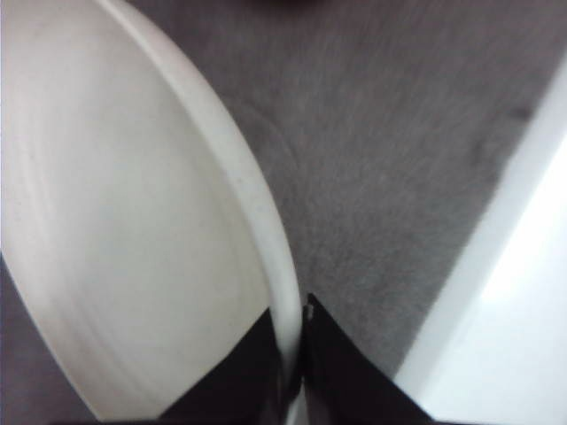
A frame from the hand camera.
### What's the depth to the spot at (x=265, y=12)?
The spot at (x=265, y=12) has a depth from the camera of 224 millimeters.

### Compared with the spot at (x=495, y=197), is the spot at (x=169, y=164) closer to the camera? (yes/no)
yes

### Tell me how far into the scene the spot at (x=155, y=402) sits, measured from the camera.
From the lens, the spot at (x=155, y=402) is about 195 millimeters away.

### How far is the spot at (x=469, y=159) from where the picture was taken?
The estimated depth of the spot at (x=469, y=159) from the camera is 212 millimeters.

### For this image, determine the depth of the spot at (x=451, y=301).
The spot at (x=451, y=301) lies at roughly 218 millimeters from the camera.

